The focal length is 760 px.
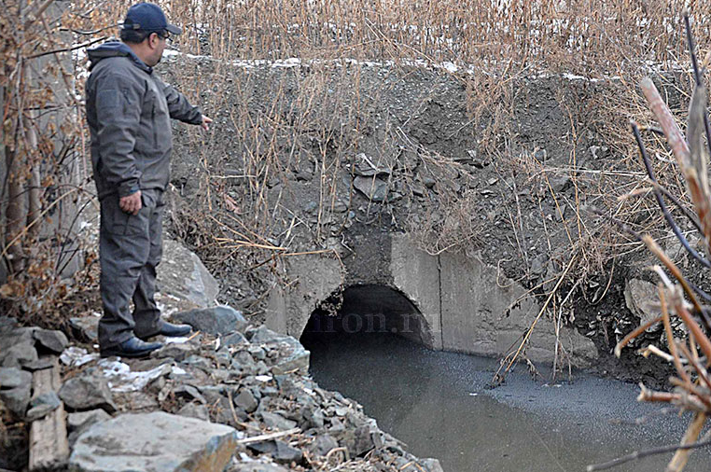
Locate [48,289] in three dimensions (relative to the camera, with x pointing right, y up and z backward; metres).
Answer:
(-1.48, -0.26, -3.70)

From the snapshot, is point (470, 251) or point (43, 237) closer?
point (43, 237)

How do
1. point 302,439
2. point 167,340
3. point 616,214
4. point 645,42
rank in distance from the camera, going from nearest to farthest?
point 302,439 < point 167,340 < point 616,214 < point 645,42

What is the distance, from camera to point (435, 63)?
27.8ft

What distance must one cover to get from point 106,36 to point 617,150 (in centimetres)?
547

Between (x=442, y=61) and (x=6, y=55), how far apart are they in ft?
19.5

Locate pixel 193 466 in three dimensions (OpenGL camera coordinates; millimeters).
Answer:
(-517, -738, -2424)

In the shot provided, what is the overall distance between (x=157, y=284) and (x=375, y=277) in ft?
10.3

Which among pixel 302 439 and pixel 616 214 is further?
pixel 616 214

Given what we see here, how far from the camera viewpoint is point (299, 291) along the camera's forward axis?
24.0 feet

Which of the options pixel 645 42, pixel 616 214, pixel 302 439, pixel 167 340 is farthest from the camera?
pixel 645 42

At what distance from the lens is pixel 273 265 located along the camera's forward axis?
6938mm

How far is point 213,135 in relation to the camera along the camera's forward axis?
7.23m

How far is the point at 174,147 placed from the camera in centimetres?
721

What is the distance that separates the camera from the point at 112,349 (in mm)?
3553

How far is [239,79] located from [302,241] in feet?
5.70

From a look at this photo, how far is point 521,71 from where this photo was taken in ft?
26.9

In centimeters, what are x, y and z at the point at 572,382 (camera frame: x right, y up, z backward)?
(206, -139, -713)

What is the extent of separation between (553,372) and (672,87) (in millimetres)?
3304

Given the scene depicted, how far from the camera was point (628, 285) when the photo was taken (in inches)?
280

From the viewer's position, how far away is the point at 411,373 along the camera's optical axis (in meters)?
7.65

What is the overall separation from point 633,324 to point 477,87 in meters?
2.90

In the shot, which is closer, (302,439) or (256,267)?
(302,439)
